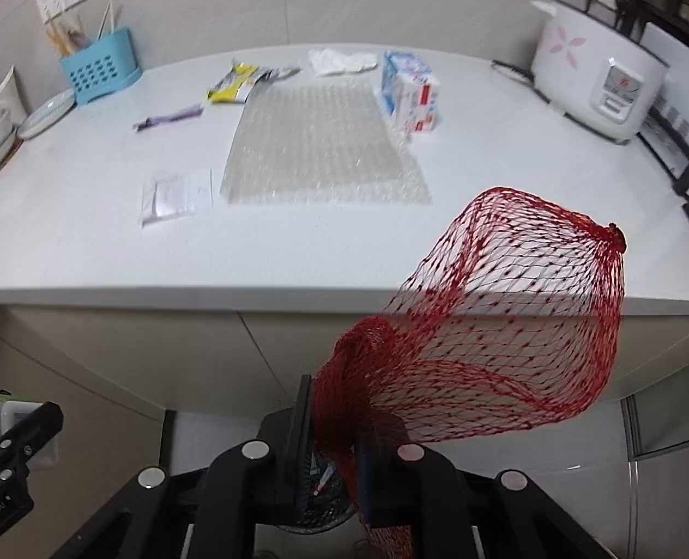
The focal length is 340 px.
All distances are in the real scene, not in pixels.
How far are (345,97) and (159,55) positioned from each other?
0.472m

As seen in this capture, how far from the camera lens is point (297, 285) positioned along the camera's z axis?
0.786 feet

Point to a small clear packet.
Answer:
(175, 198)

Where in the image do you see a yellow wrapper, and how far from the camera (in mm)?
(235, 86), 392 mm

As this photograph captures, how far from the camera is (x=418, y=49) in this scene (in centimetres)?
53.9

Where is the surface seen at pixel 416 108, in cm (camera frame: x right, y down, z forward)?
(7.9, -18.7, 32.7)

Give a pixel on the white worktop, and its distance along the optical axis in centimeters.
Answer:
(83, 255), 25.7 centimeters

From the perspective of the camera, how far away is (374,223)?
0.894 ft

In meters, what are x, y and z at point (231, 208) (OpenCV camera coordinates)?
(-0.099, -0.064, 0.282)

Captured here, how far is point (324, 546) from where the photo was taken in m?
0.752

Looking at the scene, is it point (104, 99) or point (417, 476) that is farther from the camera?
point (104, 99)

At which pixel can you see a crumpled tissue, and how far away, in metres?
(342, 62), 0.445 metres

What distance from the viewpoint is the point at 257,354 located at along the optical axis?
40.3cm

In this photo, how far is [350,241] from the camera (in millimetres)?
262

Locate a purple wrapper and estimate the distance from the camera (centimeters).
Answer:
[170, 118], 38.4 centimeters

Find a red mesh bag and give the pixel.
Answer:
[502, 342]

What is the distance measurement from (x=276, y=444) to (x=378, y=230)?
0.697 ft

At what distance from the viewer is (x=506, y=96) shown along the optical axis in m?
0.442

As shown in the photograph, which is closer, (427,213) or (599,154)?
(427,213)

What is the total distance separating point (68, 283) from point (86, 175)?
0.609ft

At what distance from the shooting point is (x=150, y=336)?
1.204 ft

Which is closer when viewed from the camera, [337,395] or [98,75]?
[337,395]

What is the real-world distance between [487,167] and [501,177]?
18 mm
